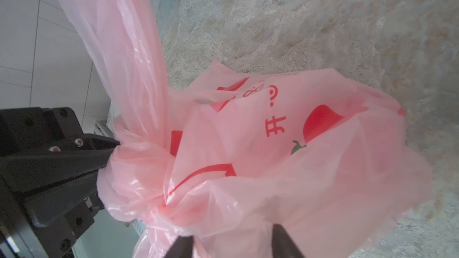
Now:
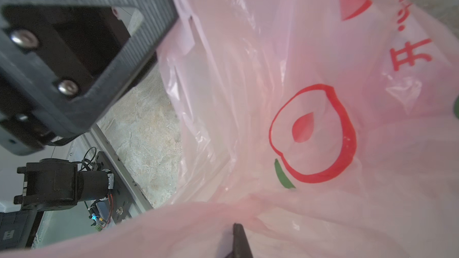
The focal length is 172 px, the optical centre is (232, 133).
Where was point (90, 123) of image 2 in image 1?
moved
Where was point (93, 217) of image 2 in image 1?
hidden
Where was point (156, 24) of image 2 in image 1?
moved
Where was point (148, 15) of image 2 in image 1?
moved
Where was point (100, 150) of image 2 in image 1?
hidden
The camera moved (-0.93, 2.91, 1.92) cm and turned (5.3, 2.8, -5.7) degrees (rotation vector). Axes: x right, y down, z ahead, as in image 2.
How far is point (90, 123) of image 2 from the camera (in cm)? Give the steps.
In image 1: it moved, so can't triangulate
Depth by eye ≈ 9.1 cm
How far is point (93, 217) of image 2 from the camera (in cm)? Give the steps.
In image 1: hidden, so can't triangulate
Depth by eye ≈ 41.7 cm
